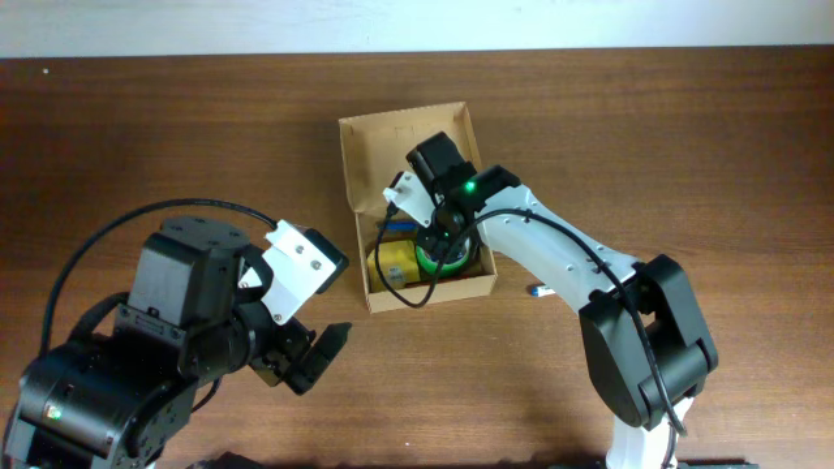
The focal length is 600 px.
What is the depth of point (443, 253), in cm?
80.5
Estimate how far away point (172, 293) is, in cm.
37.3
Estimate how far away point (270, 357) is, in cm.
50.3
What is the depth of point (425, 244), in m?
0.80
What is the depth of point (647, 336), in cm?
51.6
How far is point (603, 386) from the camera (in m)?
0.52
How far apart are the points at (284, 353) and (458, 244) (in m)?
0.36
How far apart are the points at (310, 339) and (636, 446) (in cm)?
33.8
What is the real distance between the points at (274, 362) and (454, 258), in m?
0.36
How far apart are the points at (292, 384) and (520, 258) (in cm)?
24.9
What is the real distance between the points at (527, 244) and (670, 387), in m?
0.17
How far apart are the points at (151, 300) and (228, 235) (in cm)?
6.6
